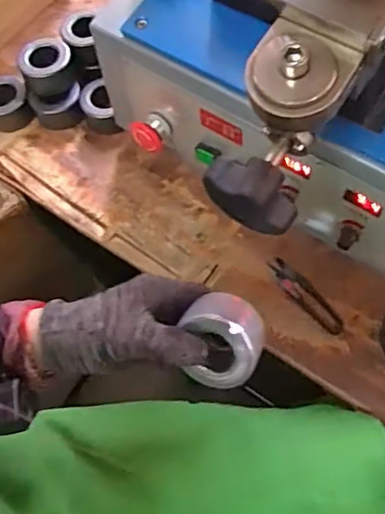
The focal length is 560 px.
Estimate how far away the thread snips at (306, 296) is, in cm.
57.1
